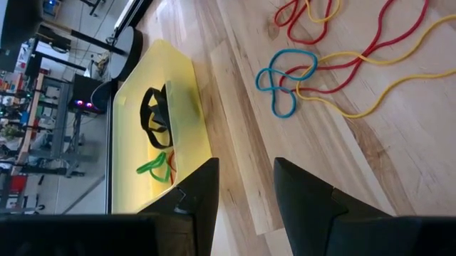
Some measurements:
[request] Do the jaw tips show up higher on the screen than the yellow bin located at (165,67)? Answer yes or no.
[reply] no
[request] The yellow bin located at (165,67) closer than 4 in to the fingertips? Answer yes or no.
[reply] no
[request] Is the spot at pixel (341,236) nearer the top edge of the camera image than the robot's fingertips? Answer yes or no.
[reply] no
